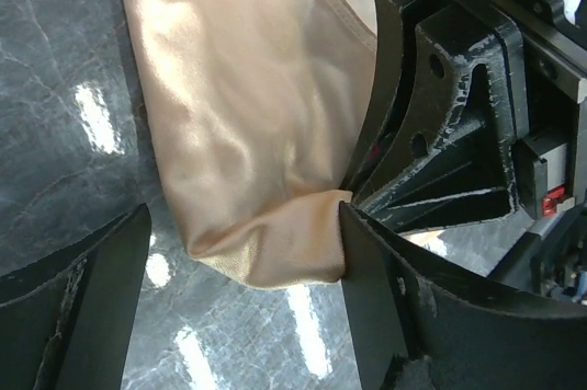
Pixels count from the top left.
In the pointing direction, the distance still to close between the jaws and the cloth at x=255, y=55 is 0.060 meters.
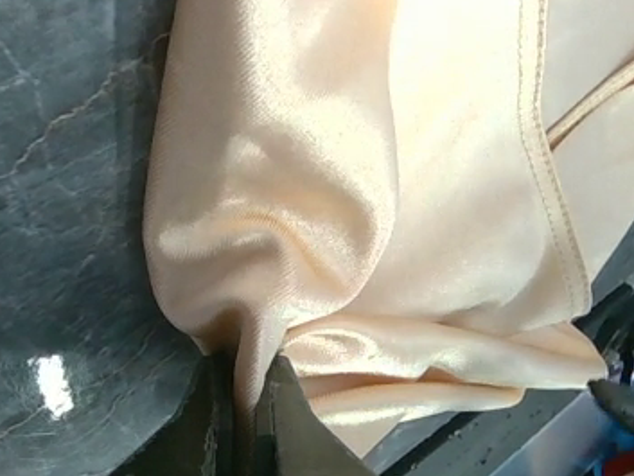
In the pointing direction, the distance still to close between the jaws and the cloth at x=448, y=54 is 0.051 meters.
